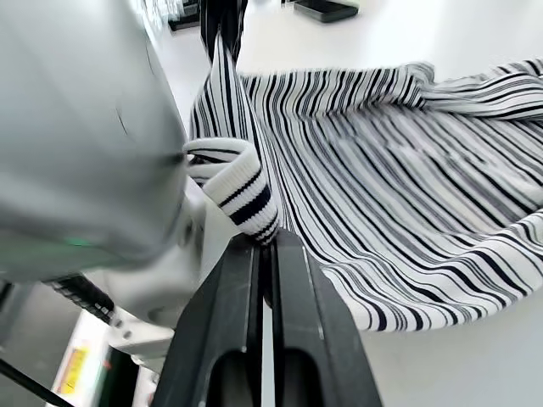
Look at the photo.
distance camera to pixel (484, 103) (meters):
0.260
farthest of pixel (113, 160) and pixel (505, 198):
pixel (505, 198)
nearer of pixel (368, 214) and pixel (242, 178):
pixel (242, 178)
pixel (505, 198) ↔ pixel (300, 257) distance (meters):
0.194
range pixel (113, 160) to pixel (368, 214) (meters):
0.163
